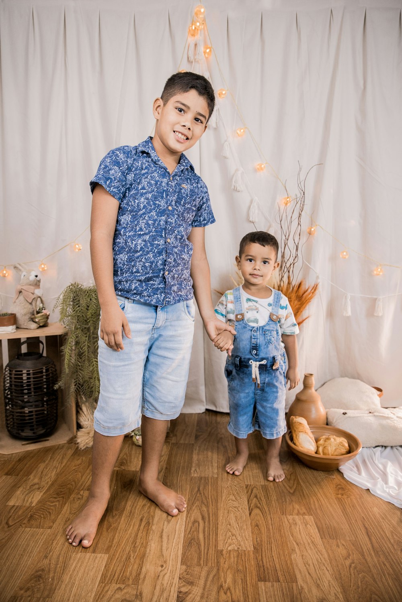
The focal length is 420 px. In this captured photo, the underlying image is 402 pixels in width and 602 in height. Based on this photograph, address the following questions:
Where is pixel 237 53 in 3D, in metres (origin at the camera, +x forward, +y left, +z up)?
(2.23, -0.20, 1.32)

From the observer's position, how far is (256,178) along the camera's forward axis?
2.29m

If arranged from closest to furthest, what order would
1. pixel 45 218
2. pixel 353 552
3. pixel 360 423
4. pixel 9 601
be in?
pixel 9 601
pixel 353 552
pixel 360 423
pixel 45 218

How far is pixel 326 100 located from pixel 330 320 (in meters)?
1.21

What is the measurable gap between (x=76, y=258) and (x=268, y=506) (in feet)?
5.12

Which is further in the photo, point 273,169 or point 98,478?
point 273,169

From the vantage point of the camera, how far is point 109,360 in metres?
1.29

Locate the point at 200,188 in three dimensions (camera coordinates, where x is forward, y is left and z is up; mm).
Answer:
(1449, 1, 391)

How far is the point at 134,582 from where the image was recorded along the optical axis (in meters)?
1.12

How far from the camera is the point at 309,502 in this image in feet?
5.00

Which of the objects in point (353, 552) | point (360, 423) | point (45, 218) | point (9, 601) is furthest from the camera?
point (45, 218)

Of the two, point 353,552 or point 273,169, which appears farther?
point 273,169

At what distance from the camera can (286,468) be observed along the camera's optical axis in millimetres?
1764

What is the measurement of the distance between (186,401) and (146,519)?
3.33 feet

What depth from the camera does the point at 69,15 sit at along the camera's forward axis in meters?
2.19

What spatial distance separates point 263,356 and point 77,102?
1.68m

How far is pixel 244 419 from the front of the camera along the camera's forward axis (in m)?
1.74

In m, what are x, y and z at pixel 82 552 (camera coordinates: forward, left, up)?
(1.23, 0.35, -0.75)

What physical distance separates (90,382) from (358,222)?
1.67m

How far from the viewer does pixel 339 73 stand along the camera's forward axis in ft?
7.30

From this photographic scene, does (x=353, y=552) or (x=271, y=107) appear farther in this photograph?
(x=271, y=107)

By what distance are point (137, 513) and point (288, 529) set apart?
51 cm

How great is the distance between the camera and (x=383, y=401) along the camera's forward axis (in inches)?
95.2
